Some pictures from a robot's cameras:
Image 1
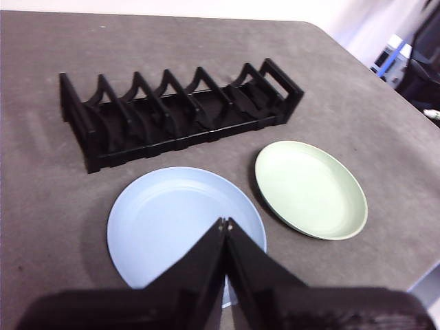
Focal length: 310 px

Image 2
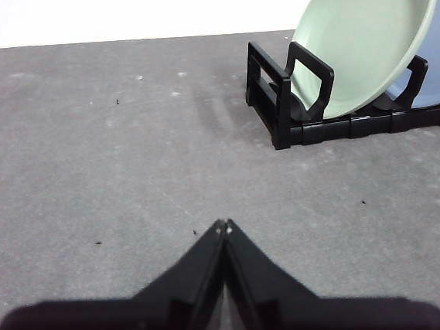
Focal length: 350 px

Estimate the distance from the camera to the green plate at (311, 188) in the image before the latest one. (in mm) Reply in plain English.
Somewhere near 541 mm.
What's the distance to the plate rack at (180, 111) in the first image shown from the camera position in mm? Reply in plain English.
I'd say 527 mm.
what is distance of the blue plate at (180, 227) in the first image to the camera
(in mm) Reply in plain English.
Close to 415 mm.
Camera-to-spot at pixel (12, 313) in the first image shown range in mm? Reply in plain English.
Estimated at 298 mm.
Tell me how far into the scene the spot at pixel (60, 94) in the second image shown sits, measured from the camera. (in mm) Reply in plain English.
Somewhere near 475 mm.
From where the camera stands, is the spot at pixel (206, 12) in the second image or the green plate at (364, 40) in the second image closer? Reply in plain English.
Closer: the green plate at (364, 40) in the second image
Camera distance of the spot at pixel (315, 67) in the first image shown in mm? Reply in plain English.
The depth is 869 mm.
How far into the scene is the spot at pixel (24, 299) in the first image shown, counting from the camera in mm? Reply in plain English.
309 mm, roughly.
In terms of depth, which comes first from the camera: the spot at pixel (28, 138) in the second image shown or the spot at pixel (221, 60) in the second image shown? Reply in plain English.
It looks like the spot at pixel (28, 138) in the second image shown is nearer.
